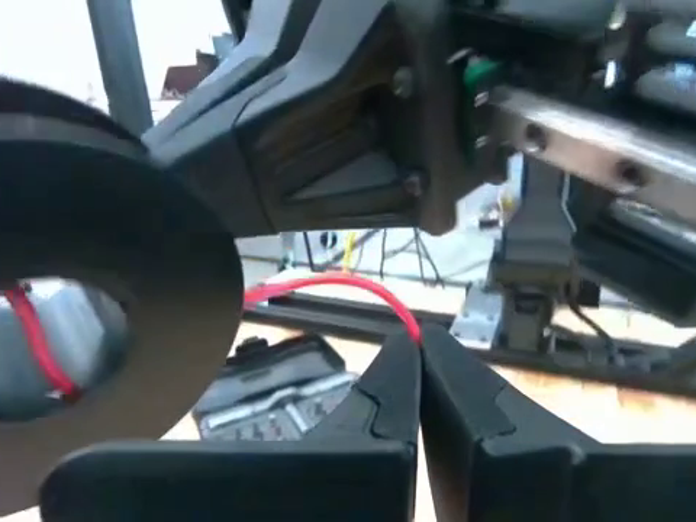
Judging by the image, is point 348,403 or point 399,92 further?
point 399,92

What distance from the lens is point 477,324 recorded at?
21.41 inches

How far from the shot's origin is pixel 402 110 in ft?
0.349

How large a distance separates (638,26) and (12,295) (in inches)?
4.47

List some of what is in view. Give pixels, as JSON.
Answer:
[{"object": "red wire", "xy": [344, 280]}]

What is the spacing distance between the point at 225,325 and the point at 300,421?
344mm

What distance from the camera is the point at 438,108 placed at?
101mm

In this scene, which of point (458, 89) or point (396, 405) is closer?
point (396, 405)

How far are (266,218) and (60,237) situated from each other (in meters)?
0.049

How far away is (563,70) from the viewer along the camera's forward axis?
0.305 feet

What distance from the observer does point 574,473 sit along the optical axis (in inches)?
1.51

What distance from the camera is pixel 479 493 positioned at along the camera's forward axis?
6.2 cm

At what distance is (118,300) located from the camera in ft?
0.256

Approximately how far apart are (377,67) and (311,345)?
47.6 centimetres

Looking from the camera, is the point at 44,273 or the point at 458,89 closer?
the point at 44,273

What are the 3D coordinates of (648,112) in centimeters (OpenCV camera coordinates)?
(5.8, -2.9, 8.6)

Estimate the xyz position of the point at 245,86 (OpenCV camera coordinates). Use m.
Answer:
(-0.024, -0.042, 0.113)

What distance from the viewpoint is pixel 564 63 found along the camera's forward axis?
92 millimetres
